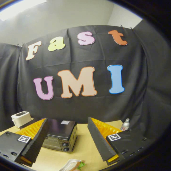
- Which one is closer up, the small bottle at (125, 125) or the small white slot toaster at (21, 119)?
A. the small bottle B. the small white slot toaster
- A
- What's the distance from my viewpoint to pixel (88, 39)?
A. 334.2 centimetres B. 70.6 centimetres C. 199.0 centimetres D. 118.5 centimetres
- B
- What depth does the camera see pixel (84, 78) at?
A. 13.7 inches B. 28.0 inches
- B
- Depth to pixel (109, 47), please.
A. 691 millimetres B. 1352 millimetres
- A
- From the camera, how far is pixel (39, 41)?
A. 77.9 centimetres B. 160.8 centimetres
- A
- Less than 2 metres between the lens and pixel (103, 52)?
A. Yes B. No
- A
